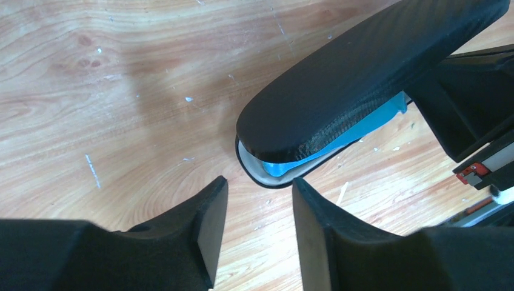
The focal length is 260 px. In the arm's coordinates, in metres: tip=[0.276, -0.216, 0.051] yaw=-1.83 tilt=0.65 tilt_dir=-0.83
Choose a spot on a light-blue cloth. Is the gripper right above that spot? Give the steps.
Light-blue cloth: at (395, 105)
Spot straight below the gripper: (242, 159)
Offset right in the image ≈ 0.110 m
Offset up in the image ≈ 0.035 m
Image right, in the arm's axes = (cos(yaw), sin(yaw)) = (cos(-1.83), sin(-1.83)) = (-0.256, -0.967)
Image up, in the arm's axes = (-sin(yaw), cos(yaw)) = (0.967, -0.256)
Move = offset right × image right + offset up × image up = 0.110 × (-0.256, -0.967) + 0.035 × (0.967, -0.256) = (0.006, -0.115) m
Goal = tip + move = (0.276, -0.216) + (0.006, -0.115) = (0.282, -0.331) m
Distance to move = √(0.006² + (-0.115)²) = 0.115 m
Lined up (within 0.02 m)? 0.115 ≥ 0.02, so no
